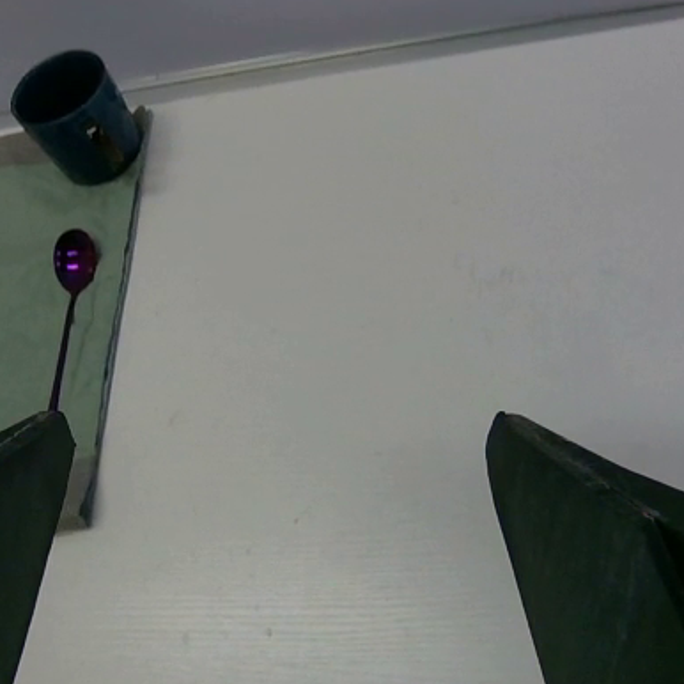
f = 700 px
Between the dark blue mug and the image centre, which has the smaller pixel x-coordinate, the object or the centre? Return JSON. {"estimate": "the object"}
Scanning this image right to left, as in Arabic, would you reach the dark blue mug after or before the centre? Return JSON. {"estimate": "after"}
